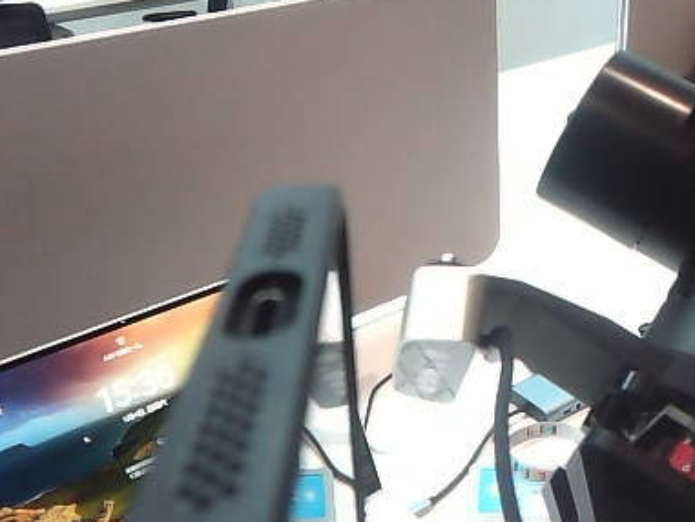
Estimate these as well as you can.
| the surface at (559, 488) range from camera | 10.7 inches. |
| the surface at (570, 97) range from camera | 64.1 inches. |
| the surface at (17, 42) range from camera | 73.2 inches. |
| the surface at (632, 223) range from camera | 11.3 inches. |
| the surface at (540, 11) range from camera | 118.1 inches. |
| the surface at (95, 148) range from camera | 26.4 inches. |
